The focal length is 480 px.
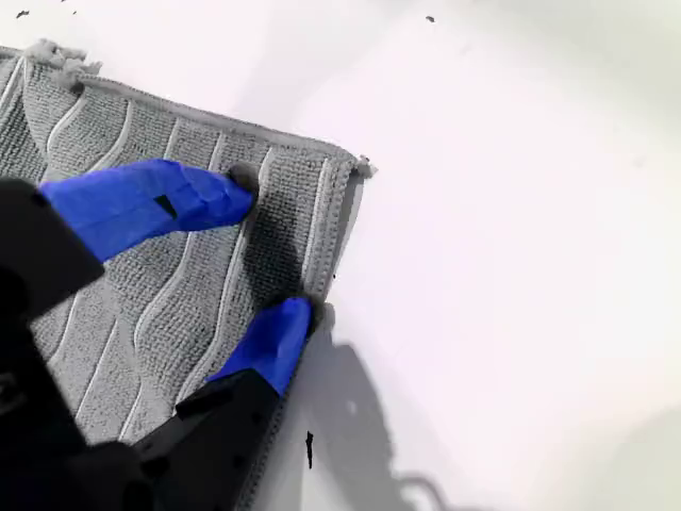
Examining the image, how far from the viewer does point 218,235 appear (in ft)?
0.464

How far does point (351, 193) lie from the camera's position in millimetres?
135
